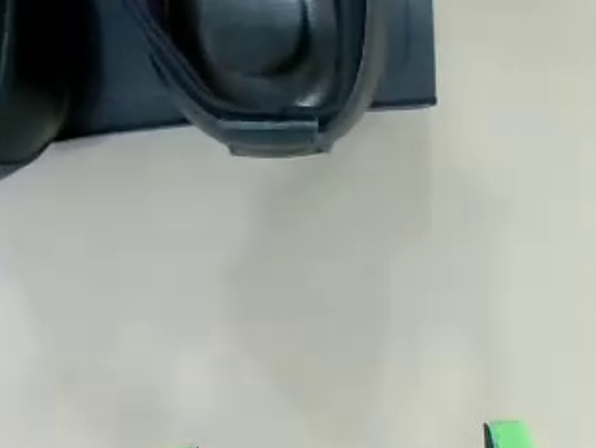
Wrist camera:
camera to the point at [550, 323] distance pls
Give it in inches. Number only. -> 13.1
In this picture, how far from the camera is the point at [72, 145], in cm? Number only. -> 33.0
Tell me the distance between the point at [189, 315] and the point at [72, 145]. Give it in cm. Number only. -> 10.1
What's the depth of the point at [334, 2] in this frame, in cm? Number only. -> 19.3
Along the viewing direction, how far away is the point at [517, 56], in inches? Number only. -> 12.5
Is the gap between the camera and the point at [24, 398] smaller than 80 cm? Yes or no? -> yes
